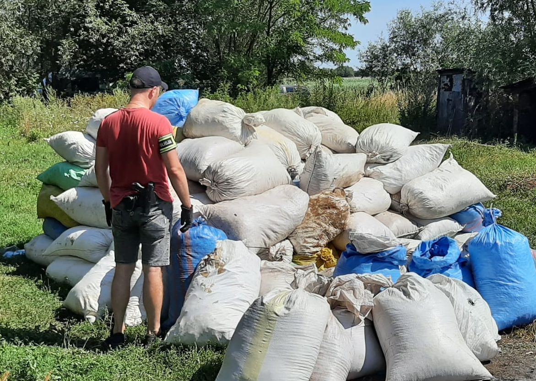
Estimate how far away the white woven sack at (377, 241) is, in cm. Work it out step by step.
Edge pixels: (349, 240), (400, 244)
Real span ≈ 32.6 cm
Apparent span = √((400 - 349)² + (244 - 240)²) = 51 px
Focal length ≈ 570 px
Distance from the camera = focal length · real span / apparent span = 570 · 32.6 / 51 = 364.4 cm
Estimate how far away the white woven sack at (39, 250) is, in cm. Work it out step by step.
Edge pixels: (43, 233), (43, 266)
Real span ≈ 27.9 cm
Apparent span = 266 - 233 = 33 px
Distance from the camera = focal length · real span / apparent span = 570 · 27.9 / 33 = 481.9 cm
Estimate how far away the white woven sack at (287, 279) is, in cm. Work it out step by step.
Edge pixels: (260, 277), (316, 280)
Real span ≈ 36.6 cm
Apparent span = √((316 - 260)² + (280 - 277)²) = 56 px
Distance from the camera = focal length · real span / apparent span = 570 · 36.6 / 56 = 372.5 cm
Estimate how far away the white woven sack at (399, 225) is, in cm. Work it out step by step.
Edge pixels: (384, 211), (412, 237)
Real span ≈ 31.4 cm
Apparent span = √((412 - 384)² + (237 - 211)²) = 38 px
Distance from the camera = focal length · real span / apparent span = 570 · 31.4 / 38 = 471.0 cm
